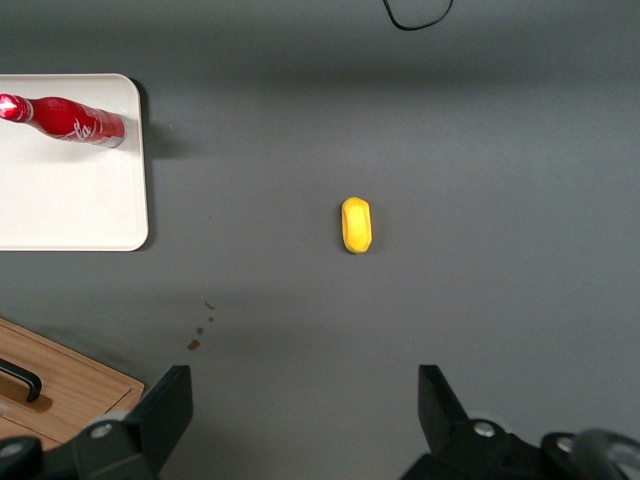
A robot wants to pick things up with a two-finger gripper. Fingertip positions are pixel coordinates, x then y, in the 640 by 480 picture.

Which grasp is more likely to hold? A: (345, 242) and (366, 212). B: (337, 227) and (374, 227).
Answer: B

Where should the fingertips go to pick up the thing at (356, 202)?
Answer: [[336, 225], [375, 223]]

